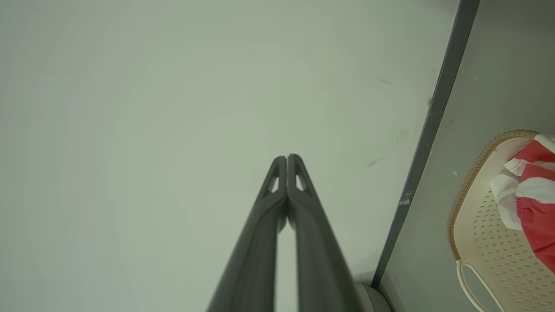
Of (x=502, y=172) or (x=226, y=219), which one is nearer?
(x=502, y=172)

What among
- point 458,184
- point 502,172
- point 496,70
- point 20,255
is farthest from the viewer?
point 20,255

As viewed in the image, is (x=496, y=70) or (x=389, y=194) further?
(x=389, y=194)

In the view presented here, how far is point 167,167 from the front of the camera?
61.9cm

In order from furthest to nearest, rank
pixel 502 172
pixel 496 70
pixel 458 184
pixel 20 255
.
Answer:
pixel 20 255 > pixel 458 184 > pixel 496 70 > pixel 502 172

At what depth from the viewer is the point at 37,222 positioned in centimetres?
66.3

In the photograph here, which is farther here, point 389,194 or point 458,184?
point 389,194

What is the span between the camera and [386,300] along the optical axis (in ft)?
3.653

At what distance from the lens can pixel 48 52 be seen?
419 mm

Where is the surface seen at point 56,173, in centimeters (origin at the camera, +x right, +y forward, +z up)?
(-56.8, 57.8, -4.6)

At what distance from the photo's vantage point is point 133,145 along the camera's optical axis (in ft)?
1.861

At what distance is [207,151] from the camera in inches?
24.11

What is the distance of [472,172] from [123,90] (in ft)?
2.230

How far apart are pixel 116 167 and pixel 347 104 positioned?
2.022ft

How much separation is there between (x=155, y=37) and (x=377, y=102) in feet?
1.687

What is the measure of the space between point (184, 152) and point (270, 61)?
0.312 m

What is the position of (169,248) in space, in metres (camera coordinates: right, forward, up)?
(-0.383, 0.827, -0.330)

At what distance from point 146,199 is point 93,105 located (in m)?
0.302

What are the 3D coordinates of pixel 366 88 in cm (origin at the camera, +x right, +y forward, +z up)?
(21.4, 55.3, 16.2)

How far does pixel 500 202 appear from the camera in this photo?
365mm

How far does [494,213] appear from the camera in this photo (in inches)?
16.46

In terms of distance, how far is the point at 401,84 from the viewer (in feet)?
1.829

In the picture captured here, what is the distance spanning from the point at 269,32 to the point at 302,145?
29.3 cm
